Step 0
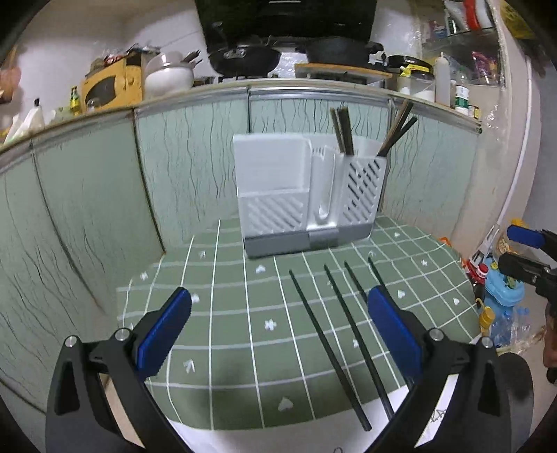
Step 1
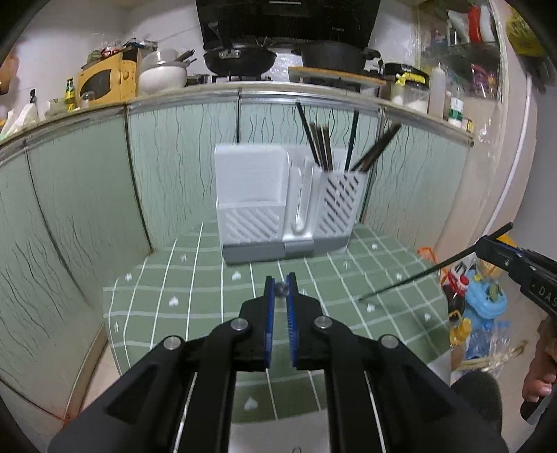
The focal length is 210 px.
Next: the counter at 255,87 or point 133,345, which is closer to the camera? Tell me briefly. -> Going with point 133,345.
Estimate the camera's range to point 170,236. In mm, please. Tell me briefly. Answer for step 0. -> It's 865 mm away.
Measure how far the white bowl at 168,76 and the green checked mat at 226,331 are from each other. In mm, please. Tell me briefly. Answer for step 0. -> ~760 mm
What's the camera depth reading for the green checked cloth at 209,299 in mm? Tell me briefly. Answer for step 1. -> The camera is 290 mm from the green checked cloth at 209,299.
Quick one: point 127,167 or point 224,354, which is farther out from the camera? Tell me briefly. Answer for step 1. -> Point 127,167 is more distant.
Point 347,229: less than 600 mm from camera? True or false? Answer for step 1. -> true
